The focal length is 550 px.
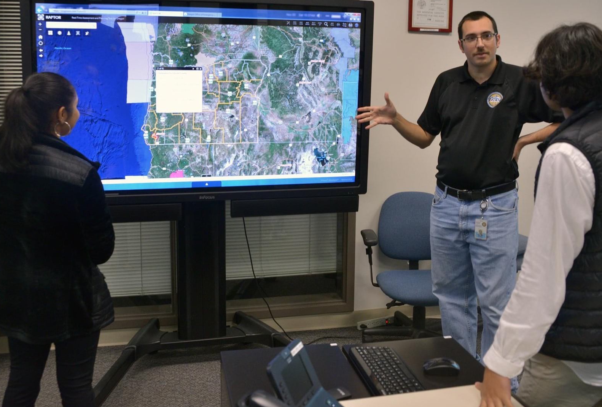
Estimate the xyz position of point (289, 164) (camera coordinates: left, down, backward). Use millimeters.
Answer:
(60, -202, -2841)

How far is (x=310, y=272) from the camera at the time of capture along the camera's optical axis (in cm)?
369

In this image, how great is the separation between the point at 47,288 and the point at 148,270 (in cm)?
163

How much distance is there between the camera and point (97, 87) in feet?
8.42

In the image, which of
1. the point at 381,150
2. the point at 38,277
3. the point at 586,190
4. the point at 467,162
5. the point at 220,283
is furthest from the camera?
the point at 381,150

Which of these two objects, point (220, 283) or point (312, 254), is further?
point (312, 254)

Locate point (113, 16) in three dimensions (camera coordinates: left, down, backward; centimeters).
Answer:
(87, -86, -253)

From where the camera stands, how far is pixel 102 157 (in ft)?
8.62

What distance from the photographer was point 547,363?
129 centimetres

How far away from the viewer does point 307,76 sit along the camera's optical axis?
110 inches

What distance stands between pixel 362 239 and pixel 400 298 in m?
0.68

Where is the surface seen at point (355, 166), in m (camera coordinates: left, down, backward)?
(-0.29, -0.20, -2.93)

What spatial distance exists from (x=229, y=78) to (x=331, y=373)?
68.3 inches

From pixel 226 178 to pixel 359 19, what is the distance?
1.06 meters

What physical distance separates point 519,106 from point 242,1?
1.37 m

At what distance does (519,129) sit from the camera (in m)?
2.41

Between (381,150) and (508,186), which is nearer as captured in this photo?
(508,186)

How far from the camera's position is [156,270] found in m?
3.45

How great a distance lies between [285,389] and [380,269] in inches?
103

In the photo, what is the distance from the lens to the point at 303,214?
10.5 feet

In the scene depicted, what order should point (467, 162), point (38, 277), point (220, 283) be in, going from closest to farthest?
point (38, 277), point (467, 162), point (220, 283)

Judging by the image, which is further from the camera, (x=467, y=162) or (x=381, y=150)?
(x=381, y=150)

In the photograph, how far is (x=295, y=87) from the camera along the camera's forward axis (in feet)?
9.18
